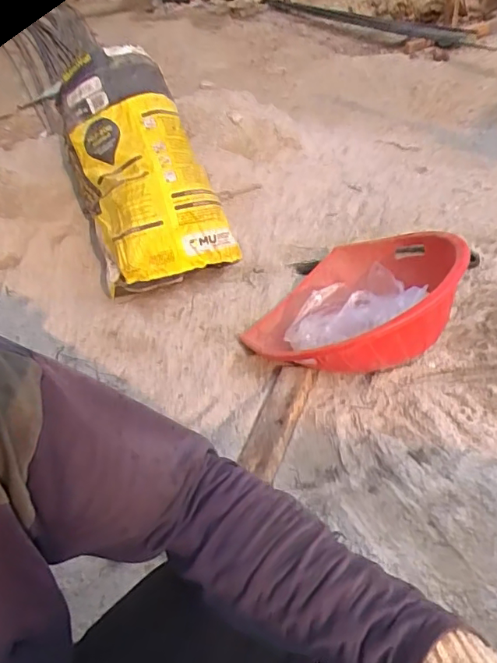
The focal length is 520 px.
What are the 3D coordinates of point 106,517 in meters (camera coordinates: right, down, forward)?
(-0.091, 0.119, 0.336)

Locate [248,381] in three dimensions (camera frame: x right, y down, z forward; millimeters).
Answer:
(-1, 107, 1112)

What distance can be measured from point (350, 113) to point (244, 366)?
1957 millimetres

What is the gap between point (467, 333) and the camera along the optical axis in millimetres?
1079

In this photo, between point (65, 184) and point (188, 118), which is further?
point (188, 118)

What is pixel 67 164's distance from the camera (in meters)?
1.71

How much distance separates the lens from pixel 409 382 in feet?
3.33

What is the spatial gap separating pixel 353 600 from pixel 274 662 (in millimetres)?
119

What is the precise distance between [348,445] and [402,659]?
66.1 centimetres

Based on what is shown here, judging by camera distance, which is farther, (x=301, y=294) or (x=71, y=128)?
(x=71, y=128)

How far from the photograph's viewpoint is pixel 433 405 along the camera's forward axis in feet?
3.11

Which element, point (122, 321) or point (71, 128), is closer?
point (122, 321)

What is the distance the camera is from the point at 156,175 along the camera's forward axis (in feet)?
4.46

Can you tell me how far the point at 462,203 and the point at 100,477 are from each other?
4.645ft

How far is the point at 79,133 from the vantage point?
4.884ft

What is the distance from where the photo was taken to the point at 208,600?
37.1 centimetres

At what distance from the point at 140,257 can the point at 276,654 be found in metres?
1.09

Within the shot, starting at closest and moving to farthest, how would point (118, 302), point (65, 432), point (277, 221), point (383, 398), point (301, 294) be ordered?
1. point (65, 432)
2. point (383, 398)
3. point (301, 294)
4. point (118, 302)
5. point (277, 221)

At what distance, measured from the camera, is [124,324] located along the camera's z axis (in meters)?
1.35

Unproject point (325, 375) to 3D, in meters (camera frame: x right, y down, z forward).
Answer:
(0.156, 0.089, 1.062)

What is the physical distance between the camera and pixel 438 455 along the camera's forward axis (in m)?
0.88

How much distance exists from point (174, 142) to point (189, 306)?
0.45 meters

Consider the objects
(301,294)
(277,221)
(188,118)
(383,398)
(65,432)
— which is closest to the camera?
(65,432)
